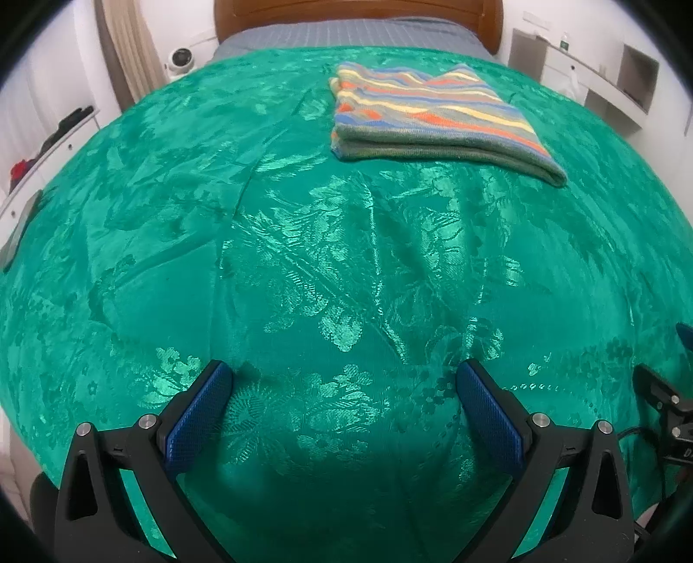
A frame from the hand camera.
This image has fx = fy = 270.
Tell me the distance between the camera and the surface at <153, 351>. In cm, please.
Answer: about 9.3 cm
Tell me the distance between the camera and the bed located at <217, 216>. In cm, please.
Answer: about 13.0 cm
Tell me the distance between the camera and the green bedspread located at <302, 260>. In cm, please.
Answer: about 11.3 cm
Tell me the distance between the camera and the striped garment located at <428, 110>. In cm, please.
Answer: about 16.4 cm
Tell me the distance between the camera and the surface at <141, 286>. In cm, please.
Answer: about 10.9 cm
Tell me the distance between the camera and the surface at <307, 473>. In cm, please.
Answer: about 7.1 cm
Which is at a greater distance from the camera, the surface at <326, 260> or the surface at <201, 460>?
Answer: the surface at <326, 260>
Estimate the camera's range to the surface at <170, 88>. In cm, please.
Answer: about 46.3 cm
